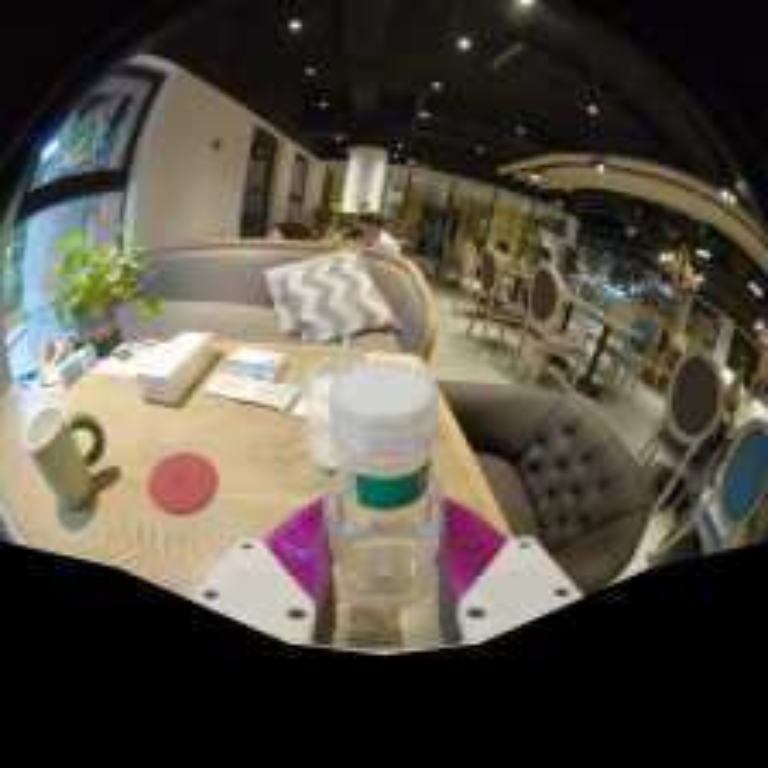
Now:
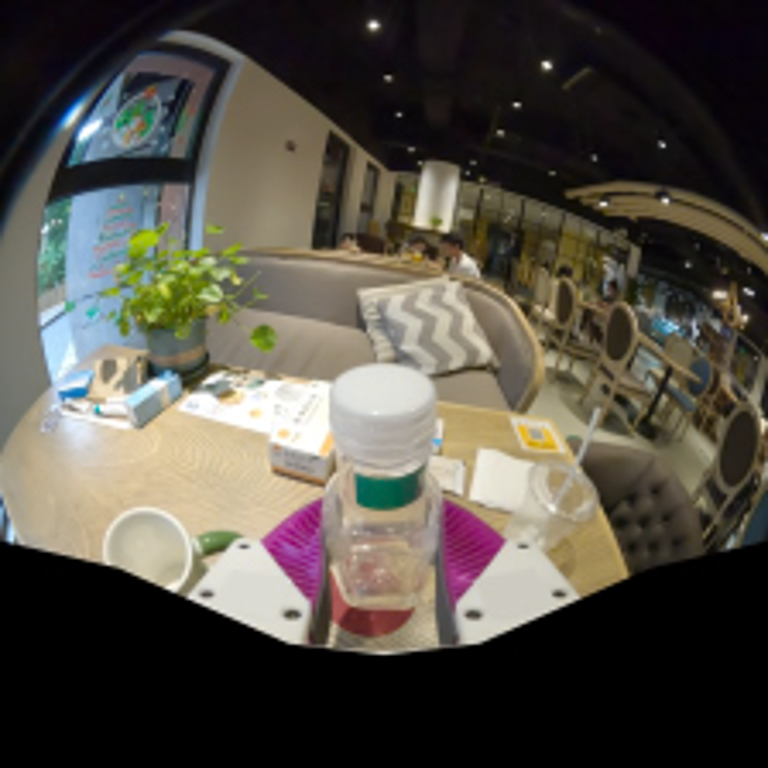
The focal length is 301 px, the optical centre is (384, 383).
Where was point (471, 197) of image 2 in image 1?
[400, 179]
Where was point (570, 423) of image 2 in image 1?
hidden
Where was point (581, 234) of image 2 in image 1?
[514, 209]
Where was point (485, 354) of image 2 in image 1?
[382, 317]
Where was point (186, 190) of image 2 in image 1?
[120, 198]
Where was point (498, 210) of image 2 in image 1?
[428, 191]
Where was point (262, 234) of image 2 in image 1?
[188, 232]
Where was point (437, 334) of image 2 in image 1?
[333, 301]
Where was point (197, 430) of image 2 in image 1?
[102, 382]
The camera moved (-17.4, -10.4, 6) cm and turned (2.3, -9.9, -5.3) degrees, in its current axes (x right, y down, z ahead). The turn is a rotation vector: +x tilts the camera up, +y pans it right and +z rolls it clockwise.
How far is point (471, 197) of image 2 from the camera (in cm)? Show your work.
Same point in image 1: (400, 179)
Lens distortion: too large to triangulate
Estimated depth ≈ 508.5 cm
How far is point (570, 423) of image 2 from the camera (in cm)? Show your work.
Same point in image 1: hidden, so can't triangulate
Estimated depth ≈ 200.6 cm
